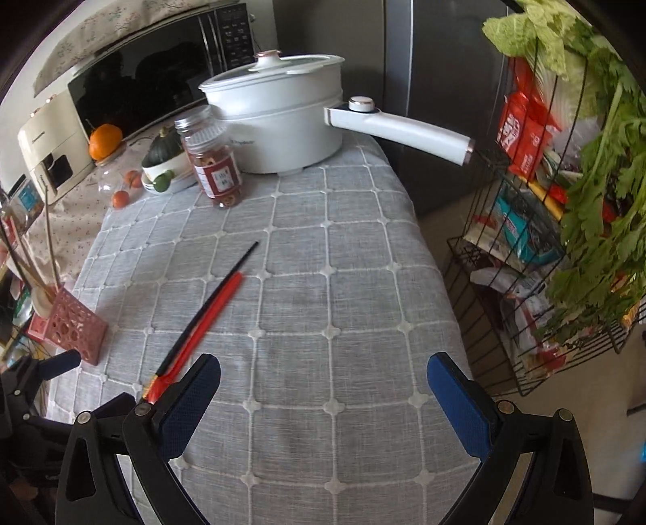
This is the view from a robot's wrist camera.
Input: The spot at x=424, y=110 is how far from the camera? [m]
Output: Approximately 0.386 metres
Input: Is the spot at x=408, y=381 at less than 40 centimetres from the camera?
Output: Yes
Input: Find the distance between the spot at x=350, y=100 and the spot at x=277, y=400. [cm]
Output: Approximately 36.4 centimetres
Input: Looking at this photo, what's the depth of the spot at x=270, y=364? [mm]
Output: Approximately 213 millimetres
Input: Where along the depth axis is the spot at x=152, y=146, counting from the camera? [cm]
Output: Approximately 32.6 centimetres
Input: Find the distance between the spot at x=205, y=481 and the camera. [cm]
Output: Approximately 14.9 centimetres
